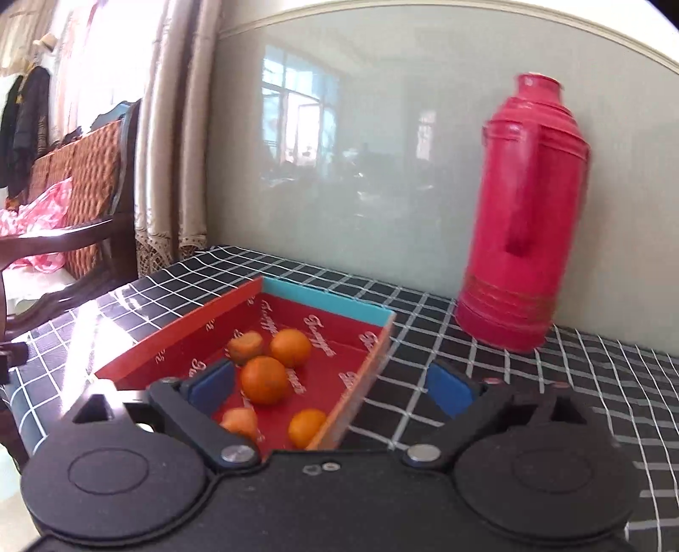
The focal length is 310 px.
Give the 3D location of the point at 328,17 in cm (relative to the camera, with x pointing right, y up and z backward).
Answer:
(-0.6, 53.1, -44.7)

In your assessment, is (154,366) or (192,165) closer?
(154,366)

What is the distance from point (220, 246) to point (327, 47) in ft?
1.54

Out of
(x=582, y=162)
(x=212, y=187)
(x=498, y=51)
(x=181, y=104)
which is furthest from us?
(x=212, y=187)

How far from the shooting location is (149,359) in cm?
23.0

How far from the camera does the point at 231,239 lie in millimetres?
700

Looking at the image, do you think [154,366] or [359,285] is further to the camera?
[359,285]

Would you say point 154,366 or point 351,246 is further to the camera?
point 351,246

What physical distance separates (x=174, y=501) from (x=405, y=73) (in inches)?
22.86

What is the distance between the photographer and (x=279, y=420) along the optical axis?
0.24 metres

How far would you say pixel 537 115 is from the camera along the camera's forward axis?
0.850 feet

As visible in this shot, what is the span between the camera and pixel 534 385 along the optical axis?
0.29 metres

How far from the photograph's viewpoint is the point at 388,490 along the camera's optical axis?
0.05m

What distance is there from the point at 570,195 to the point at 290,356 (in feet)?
1.18

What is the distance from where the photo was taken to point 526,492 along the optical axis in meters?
0.04

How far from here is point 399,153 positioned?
0.49 meters

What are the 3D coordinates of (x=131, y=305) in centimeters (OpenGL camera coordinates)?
(-28.4, -2.2, -38.6)

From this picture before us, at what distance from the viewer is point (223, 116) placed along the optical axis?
61.8 cm

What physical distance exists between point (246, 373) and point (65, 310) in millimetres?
655

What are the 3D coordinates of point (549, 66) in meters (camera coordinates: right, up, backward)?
(0.348, 0.355, -0.315)

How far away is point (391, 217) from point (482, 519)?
1.707ft

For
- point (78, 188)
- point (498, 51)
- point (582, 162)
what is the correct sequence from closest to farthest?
point (582, 162)
point (498, 51)
point (78, 188)

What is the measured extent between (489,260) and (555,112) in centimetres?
20.6
